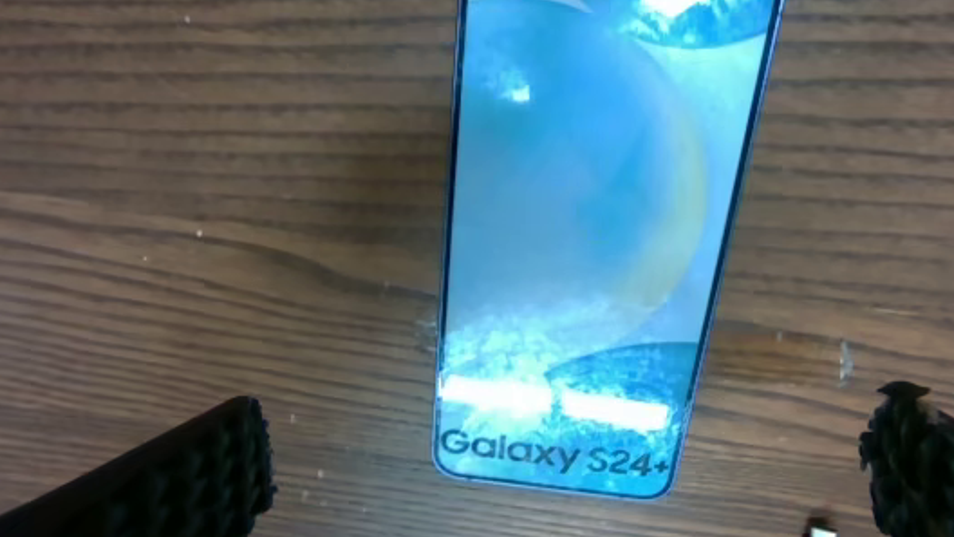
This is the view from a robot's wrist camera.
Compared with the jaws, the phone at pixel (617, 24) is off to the right.
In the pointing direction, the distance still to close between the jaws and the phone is 7 cm.
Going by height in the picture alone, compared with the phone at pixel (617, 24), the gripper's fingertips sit lower.
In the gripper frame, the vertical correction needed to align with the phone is 5 cm up.
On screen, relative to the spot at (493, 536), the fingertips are higher.
